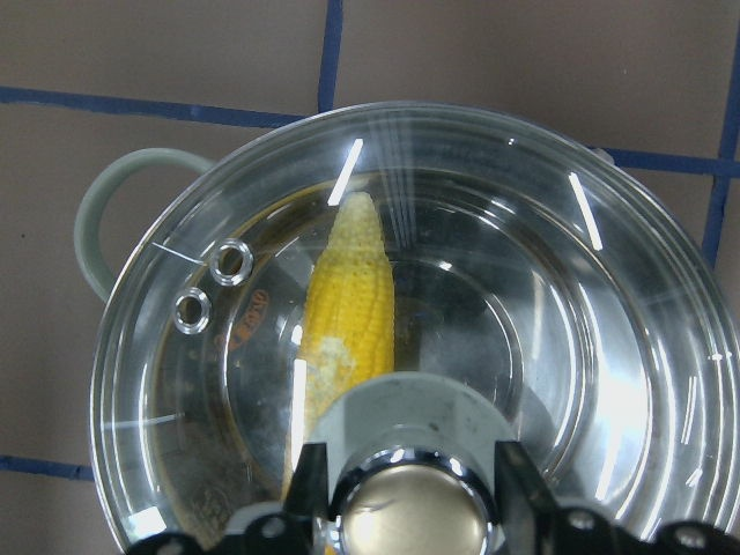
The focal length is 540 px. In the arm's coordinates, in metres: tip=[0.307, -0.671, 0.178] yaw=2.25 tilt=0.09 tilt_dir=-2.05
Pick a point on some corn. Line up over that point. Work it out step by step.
Corn: pixel (345, 349)
Going straight down, the gripper lands at: (411, 471)
Gap right in the image ≈ -0.027 m
Gap up in the image ≈ 0.024 m
Image right, in the arm's axes = (cos(yaw), sin(yaw)) = (cos(2.25), sin(2.25)) = (-0.628, 0.778)
Image up, in the arm's axes = (-sin(yaw), cos(yaw)) = (-0.778, -0.628)
Move = gap right × image right + gap up × image up = -0.027 × (-0.628, 0.778) + 0.024 × (-0.778, -0.628) = (-0.002, -0.036) m
New position = tip + move = (0.307, -0.671) + (-0.002, -0.036) = (0.305, -0.707) m
Length of the move = √((-0.002)² + (-0.036)²) = 0.036 m
Lined up already (within 0.02 m)? 0.036 ≥ 0.02, so no
